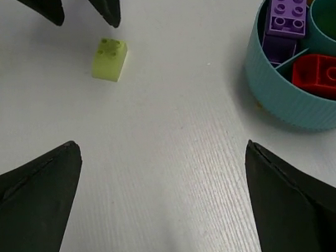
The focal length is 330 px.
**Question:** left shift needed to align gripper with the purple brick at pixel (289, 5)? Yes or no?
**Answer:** no

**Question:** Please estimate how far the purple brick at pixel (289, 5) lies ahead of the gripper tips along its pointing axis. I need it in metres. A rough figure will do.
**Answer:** 0.19

